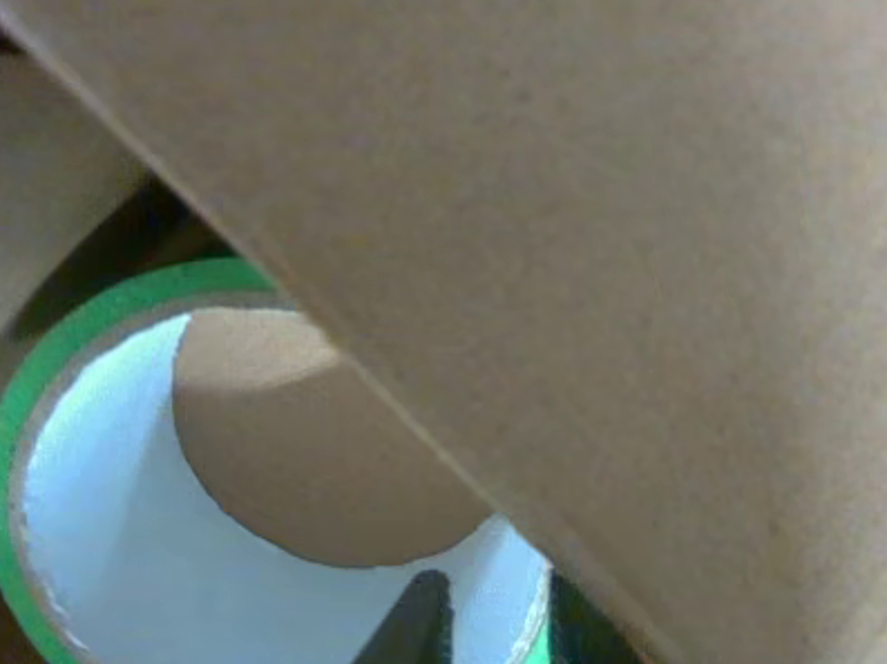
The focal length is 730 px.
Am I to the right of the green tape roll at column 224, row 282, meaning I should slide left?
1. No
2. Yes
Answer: 2
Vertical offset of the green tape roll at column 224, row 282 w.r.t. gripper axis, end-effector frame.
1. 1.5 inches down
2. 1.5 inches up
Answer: 2
